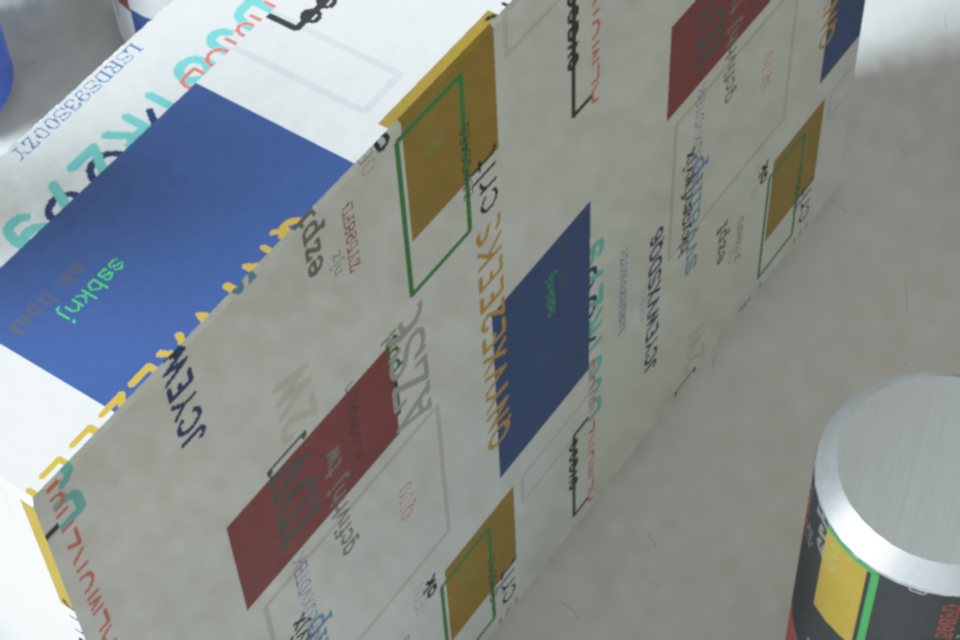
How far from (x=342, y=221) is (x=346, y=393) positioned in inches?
1.81

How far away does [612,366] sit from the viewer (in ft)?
1.708

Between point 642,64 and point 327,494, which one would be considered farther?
point 642,64

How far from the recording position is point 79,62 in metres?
0.672

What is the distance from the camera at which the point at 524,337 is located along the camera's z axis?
18.08 inches

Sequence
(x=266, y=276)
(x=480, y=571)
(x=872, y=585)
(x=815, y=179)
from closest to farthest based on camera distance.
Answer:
(x=266, y=276) → (x=872, y=585) → (x=480, y=571) → (x=815, y=179)

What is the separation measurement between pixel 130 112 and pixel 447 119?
2.28 inches

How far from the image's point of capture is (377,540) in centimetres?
43.9

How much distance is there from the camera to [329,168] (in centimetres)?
35.5

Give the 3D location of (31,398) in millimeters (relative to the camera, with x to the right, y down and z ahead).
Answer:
(-72, 13, 327)

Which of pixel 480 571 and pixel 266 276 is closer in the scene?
pixel 266 276

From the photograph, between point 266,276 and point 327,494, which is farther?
point 327,494

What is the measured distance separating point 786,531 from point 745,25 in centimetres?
14.4

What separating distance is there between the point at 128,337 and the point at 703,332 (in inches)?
10.63

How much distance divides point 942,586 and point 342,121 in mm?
145

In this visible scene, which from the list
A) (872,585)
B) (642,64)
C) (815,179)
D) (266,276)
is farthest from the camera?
(815,179)

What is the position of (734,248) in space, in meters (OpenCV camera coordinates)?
(0.071, -0.020, 0.564)

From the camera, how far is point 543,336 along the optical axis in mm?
469

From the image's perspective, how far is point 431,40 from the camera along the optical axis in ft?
1.224

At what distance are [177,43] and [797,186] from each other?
26.0cm

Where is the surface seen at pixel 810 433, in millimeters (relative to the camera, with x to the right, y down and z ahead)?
(93, 32, 571)

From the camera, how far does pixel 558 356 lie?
0.484 metres

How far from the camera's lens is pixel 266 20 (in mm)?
378
